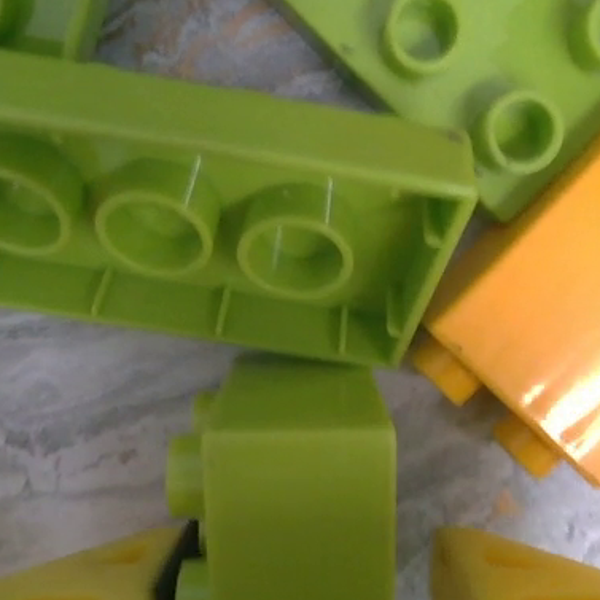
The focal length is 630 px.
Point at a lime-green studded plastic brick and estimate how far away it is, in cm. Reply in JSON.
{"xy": [284, 471], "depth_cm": 6.1}
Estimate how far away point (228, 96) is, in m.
0.062
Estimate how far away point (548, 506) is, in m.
0.096
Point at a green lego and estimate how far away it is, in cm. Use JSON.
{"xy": [96, 193], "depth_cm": 7.1}
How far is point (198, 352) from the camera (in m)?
0.091
